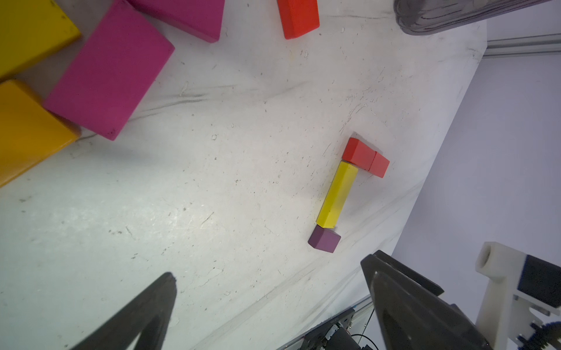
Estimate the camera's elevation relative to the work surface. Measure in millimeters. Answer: 149 millimeters.
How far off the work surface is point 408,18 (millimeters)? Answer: 15 millimeters.
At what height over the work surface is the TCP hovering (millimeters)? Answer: 96 millimeters.
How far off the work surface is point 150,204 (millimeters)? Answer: 0 millimeters.
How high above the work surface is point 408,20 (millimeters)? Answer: 15 millimeters.
